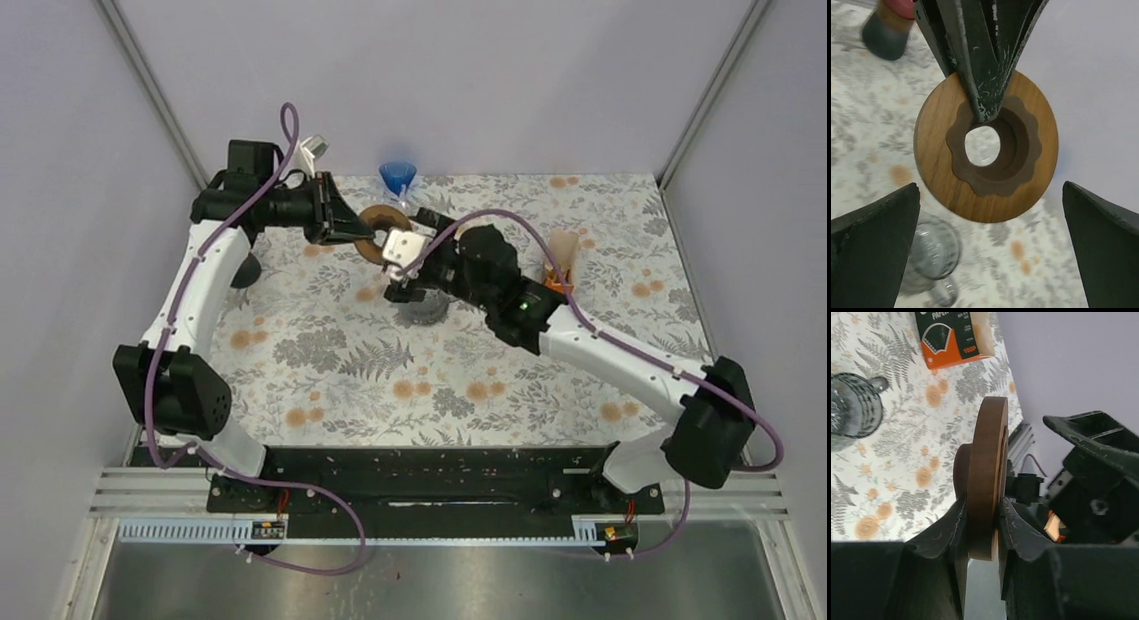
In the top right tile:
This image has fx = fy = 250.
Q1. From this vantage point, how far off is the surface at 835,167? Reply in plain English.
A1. Estimated at 0.384 meters.

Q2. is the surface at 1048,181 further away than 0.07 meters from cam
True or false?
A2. true

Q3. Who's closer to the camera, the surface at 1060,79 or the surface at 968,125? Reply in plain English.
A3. The surface at 968,125 is closer to the camera.

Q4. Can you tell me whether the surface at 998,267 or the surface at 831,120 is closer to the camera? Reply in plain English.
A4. That would be the surface at 831,120.

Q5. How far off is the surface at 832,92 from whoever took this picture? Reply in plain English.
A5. It's 0.428 meters away.

